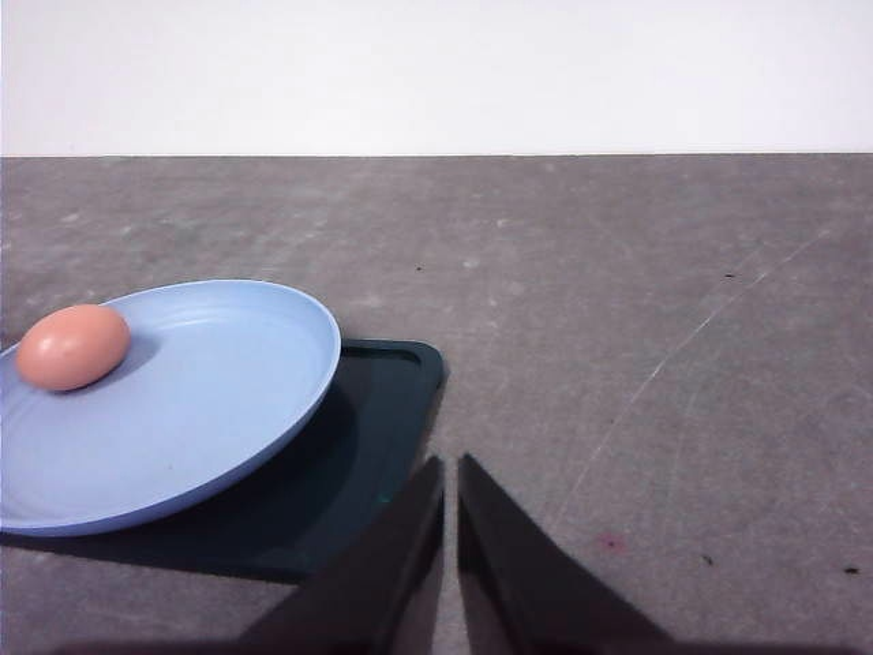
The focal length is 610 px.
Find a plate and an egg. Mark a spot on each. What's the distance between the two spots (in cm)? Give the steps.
Plate: pixel (228, 367), depth ≈ 35.8 cm
Egg: pixel (79, 341), depth ≈ 33.3 cm
Difference in the image plane ≈ 7.2 cm
Depth difference = 35.8 - 33.3 = 2.5 cm
Straight-line distance = √(difference in the image plane² + depth difference²) = √(7.2² + 2.5²) = 7.6 cm
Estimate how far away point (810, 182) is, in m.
0.584
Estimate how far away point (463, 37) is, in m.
0.647
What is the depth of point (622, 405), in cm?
32.7
